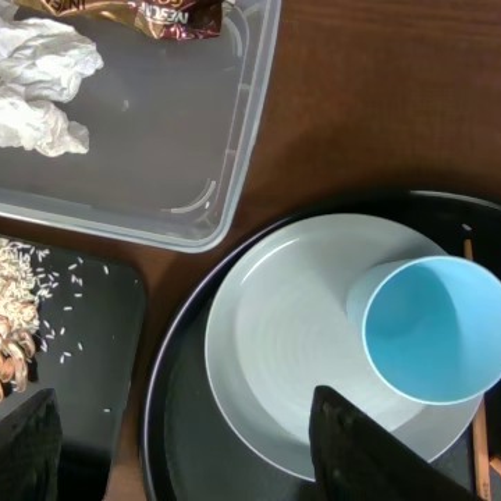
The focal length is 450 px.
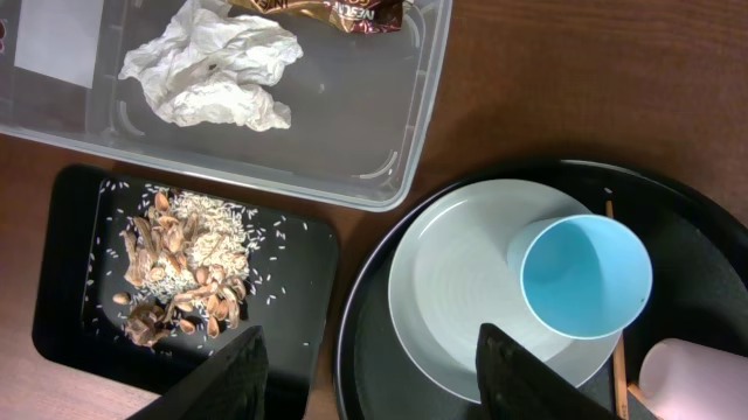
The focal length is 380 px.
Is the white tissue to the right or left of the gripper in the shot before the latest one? left
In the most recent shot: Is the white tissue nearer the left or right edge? left
